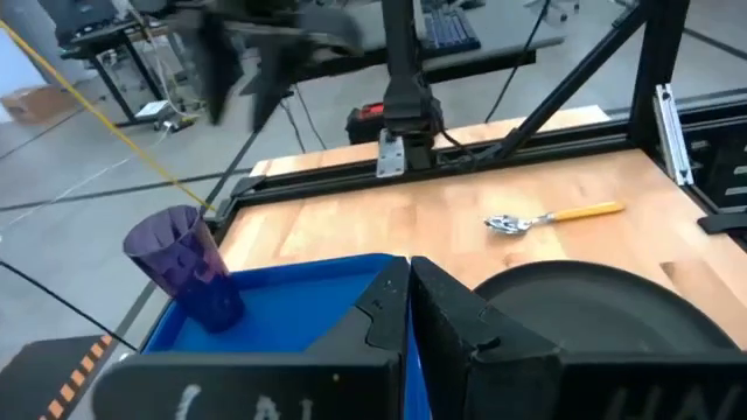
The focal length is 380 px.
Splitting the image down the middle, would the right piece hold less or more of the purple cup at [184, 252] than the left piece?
less

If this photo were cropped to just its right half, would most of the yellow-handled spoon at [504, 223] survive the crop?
yes

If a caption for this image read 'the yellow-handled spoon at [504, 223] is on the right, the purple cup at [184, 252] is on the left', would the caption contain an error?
no

